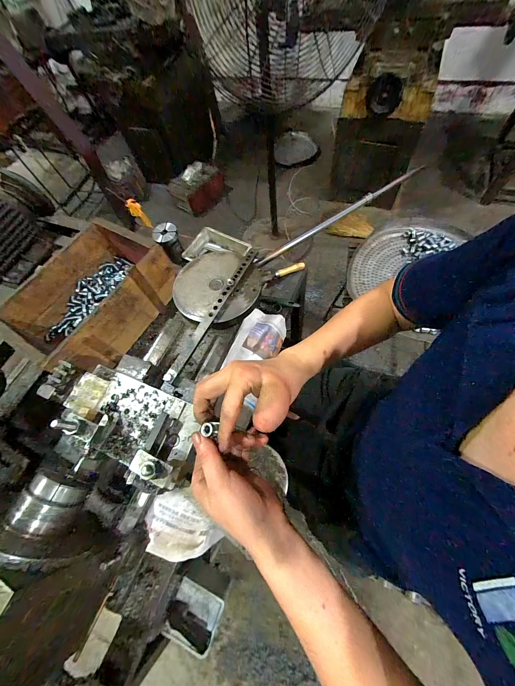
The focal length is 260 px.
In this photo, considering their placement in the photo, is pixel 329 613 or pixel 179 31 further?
pixel 179 31

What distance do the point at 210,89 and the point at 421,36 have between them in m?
1.248

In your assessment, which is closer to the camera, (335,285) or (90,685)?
(90,685)

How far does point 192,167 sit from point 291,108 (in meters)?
0.942

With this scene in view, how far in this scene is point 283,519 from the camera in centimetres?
24.9

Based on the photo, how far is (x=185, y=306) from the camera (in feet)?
1.755

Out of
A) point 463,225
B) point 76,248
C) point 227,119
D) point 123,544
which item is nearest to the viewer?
point 123,544

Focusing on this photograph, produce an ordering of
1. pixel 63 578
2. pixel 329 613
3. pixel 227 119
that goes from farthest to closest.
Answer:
pixel 227 119 > pixel 63 578 > pixel 329 613

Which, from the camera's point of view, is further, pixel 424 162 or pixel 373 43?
pixel 424 162

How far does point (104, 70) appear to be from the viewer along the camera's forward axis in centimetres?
158.3

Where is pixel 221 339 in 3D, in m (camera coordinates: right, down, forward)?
(-0.072, -0.007, 0.513)

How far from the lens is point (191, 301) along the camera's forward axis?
53.9cm

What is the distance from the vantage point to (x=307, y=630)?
22.1 centimetres

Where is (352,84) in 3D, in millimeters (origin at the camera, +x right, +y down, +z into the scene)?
(461, -1254, 1249)

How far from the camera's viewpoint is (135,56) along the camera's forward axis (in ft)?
4.806

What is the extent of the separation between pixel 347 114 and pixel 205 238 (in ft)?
4.296

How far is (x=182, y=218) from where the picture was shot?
1.953 m

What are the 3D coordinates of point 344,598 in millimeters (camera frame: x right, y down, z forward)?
(82, 241, 242)

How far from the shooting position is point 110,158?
77.84 inches

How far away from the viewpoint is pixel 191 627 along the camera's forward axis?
1.555 feet

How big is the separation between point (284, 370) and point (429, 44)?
1.778 meters

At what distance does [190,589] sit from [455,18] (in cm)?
212.0

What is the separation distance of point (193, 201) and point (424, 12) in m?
1.480
